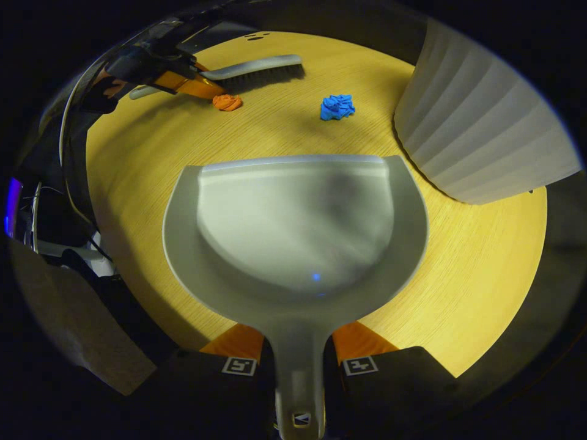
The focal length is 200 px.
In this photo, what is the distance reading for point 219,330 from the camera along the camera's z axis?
0.17 meters

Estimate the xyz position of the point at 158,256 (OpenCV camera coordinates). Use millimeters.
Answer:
(-165, 49, 194)

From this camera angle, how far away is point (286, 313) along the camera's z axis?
116 mm

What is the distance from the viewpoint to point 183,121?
22.8 cm

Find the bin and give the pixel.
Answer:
[480, 140]

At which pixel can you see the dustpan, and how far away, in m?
(296, 232), 0.161 m

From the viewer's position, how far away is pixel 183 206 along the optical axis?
0.15 metres

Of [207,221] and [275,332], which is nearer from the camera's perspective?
[275,332]

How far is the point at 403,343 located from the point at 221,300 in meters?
0.20

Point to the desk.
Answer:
[474, 269]

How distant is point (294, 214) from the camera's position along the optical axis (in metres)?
0.16

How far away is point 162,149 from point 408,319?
40.1 centimetres

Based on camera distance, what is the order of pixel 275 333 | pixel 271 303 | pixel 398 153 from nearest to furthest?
pixel 275 333, pixel 271 303, pixel 398 153

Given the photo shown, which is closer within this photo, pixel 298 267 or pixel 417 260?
pixel 417 260

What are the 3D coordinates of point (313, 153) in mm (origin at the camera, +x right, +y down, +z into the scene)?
(22, -83, 203)

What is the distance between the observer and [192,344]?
6.78 inches

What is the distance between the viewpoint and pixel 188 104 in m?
0.23

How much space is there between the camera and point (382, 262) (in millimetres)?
142

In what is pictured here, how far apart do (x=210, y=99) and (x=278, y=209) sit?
0.25 metres

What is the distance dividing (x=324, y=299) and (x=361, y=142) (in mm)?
192
